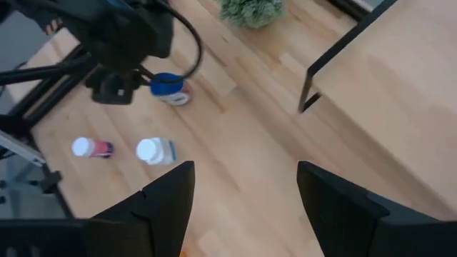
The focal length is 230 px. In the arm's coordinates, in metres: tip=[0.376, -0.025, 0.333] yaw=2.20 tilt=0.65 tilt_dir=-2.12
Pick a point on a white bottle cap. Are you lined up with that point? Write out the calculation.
White bottle cap: pixel (148, 150)
Where the gripper would land if it went straight down: (284, 181)
Offset right in the picture ≈ -0.229 m
Offset up in the picture ≈ 0.052 m
Picture right, in the arm's axes = (cos(yaw), sin(yaw)) = (cos(2.20), sin(2.20)) = (-0.589, 0.808)
Picture up, in the arm's axes = (-sin(yaw), cos(yaw)) = (-0.808, -0.589)
Move = offset right × picture right + offset up × picture up = -0.229 × (-0.589, 0.808) + 0.052 × (-0.808, -0.589) = (0.093, -0.216) m
New position = tip + move = (0.376, -0.025) + (0.093, -0.216) = (0.469, -0.241) m
Length of the move = √(0.093² + (-0.216)²) = 0.235 m
Lined up (within 0.02 m)? 0.235 ≥ 0.02, so no
